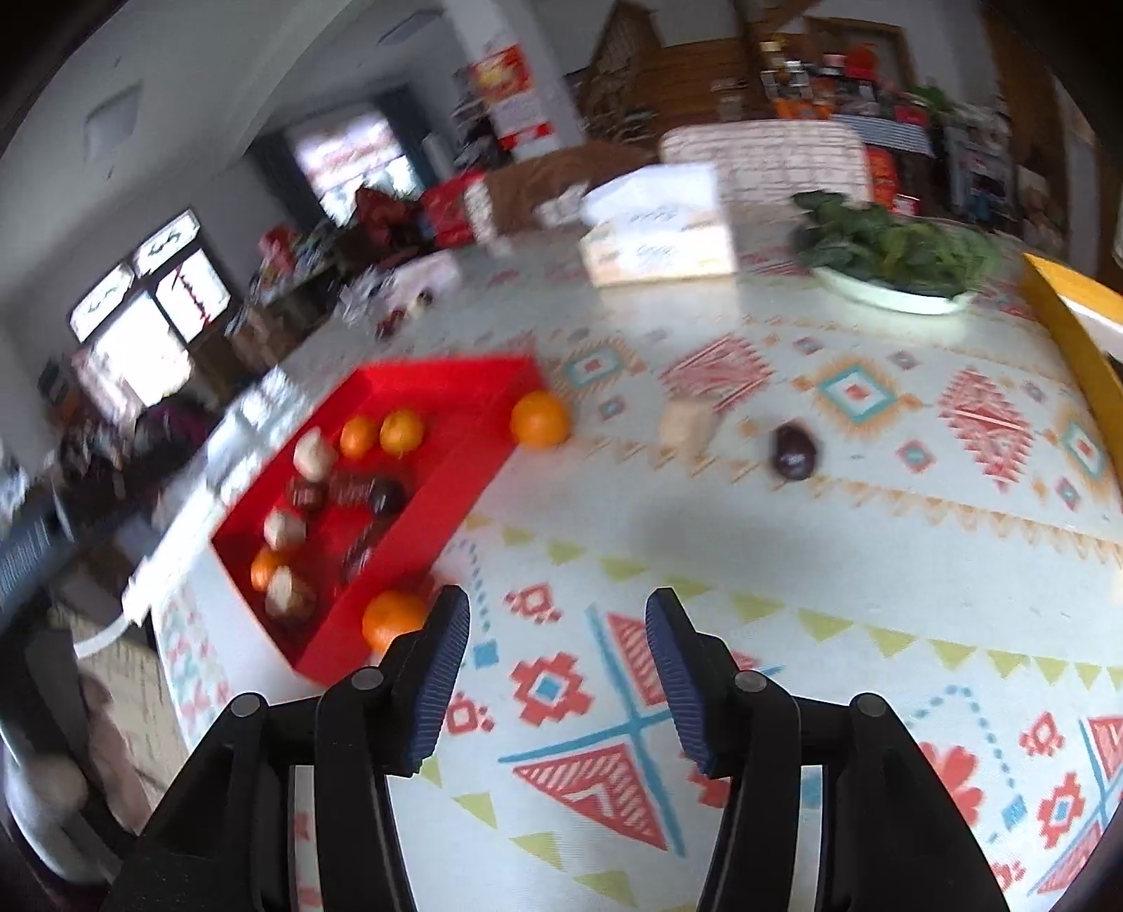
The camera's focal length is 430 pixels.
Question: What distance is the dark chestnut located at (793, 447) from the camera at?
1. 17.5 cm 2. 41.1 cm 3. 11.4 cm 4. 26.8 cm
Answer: 1. 17.5 cm

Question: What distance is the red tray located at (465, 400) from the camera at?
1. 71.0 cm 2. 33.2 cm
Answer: 2. 33.2 cm

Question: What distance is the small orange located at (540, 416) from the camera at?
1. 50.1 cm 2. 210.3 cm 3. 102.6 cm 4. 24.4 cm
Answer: 4. 24.4 cm

